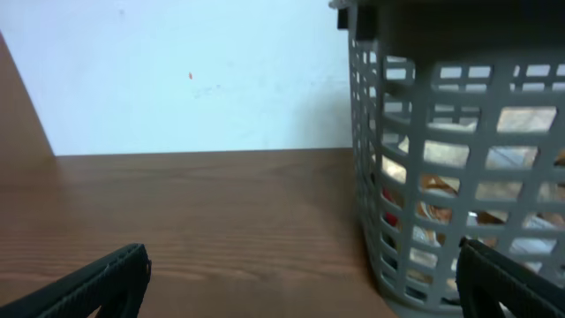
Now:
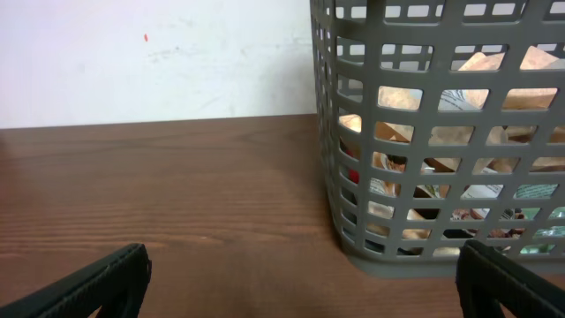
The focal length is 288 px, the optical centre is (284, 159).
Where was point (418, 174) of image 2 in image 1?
[464, 226]
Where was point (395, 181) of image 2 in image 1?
[439, 231]
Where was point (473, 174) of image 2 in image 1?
[523, 228]
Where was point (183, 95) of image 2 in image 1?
[221, 128]
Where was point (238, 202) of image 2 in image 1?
[273, 237]
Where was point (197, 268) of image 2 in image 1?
[234, 304]
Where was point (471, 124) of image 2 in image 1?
[520, 179]
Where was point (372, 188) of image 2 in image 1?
[415, 236]
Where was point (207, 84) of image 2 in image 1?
[244, 118]
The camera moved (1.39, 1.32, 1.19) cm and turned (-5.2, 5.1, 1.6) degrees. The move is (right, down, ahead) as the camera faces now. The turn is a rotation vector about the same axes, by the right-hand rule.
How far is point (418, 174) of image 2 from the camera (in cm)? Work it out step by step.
Same point in image 1: (464, 226)
Lens distortion: small
Without the rotation = (464, 226) rotated by (5.2, -5.1, -1.6) degrees = (429, 192)
Disparity in y = 192 - 174 = 18 px
Pixels from centre = 192 - 159 = 33 px
Depth = (focal length * move down - pixels from centre * move ahead) / disparity = (288 * 1.32 - 33 * 1.19) / 18 = (380.16 - 39.27) / 18 = 340.89 / 18 = 18.9 cm
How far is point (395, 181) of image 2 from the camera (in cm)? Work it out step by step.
Same point in image 1: (439, 231)
Lens distortion: small
Without the rotation = (439, 231) rotated by (5.2, -5.1, -1.6) degrees = (407, 198)
Disparity in y = 198 - 181 = 17 px
Pixels from centre = 198 - 159 = 39 px
Depth = (focal length * move down - pixels from centre * move ahead) / disparity = (288 * 1.32 - 39 * 1.19) / 17 = (380.16 - 46.41) / 17 = 333.75 / 17 = 19.6 cm
